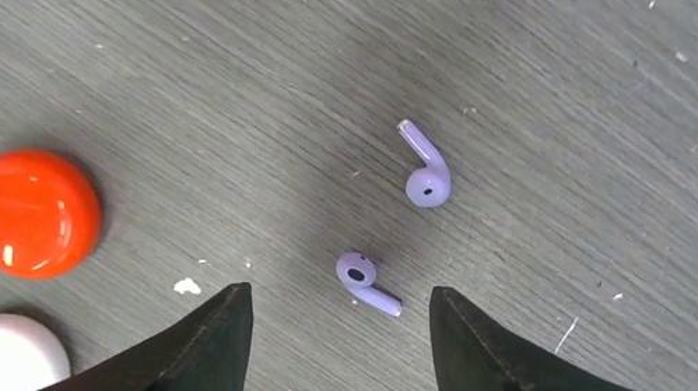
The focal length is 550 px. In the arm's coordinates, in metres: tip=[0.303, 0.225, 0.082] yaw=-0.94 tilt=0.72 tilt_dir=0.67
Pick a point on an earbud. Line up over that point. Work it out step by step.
Earbud: pixel (357, 273)
Spot straight below the gripper: (348, 255)
Offset right in the image ~ 0.004 m
Offset up in the image ~ -0.007 m
Image right, in the arm's axes = (cos(yaw), sin(yaw)) = (cos(-0.94), sin(-0.94)) = (0.590, -0.808)
Image up, in the arm's axes = (-sin(yaw), cos(yaw)) = (0.808, 0.590)
Move = offset right * image right + offset up * image up = 0.004 * (0.590, -0.808) + (-0.007) * (0.808, 0.590) = (-0.003, -0.007) m
Goal = tip + move = (0.303, 0.225) + (-0.003, -0.007) = (0.300, 0.218) m
Length of the move = sqrt((-0.003)**2 + (-0.007)**2) = 0.008 m
Lined up to begin with (within 0.02 m)? 0.008 < 0.02, so yes
